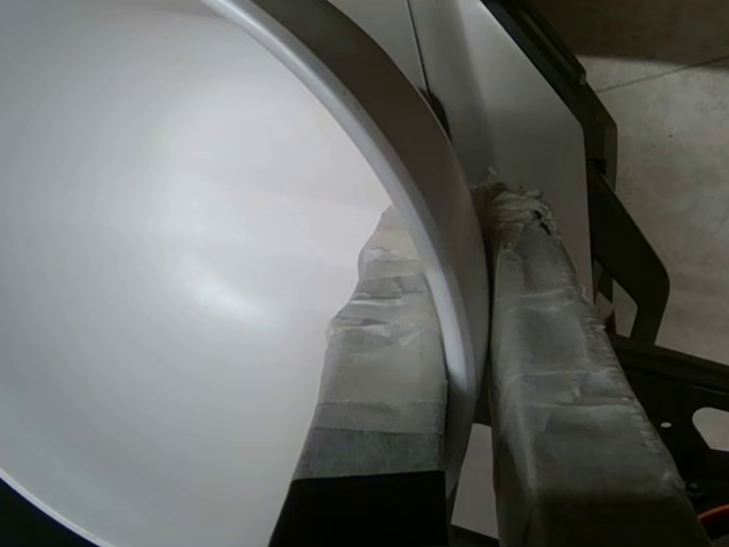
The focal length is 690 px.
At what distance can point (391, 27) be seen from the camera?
425 mm

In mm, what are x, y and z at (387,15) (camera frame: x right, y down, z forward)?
(15, -162, 423)

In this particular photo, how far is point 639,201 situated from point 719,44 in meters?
0.163

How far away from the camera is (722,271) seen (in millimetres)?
655

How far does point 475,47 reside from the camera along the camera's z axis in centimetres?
41.2

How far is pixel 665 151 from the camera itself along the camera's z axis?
623 mm

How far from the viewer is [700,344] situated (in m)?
0.703

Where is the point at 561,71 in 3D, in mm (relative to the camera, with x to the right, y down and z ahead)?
(125, -127, 420)

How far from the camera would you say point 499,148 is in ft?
1.453

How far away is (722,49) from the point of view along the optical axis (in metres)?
0.561

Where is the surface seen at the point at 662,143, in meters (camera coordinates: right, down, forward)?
(0.280, -0.122, 0.620)

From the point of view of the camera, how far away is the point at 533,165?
0.443m

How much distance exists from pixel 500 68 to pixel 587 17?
9.29 inches

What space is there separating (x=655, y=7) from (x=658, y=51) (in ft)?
0.124

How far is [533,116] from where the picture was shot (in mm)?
427

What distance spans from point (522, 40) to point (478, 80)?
35 millimetres
